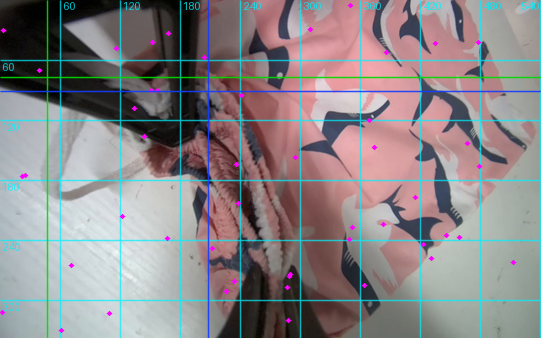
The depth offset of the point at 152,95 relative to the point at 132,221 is -1.2 inches.
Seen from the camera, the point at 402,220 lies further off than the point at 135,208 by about 2.9 inches.
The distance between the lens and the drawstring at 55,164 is 3.8 inches.
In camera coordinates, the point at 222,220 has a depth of 3.7 inches.
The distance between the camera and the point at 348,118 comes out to 6.6 inches.
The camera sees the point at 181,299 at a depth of 4.6 inches.
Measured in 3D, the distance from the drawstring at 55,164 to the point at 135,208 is 1.7 inches.
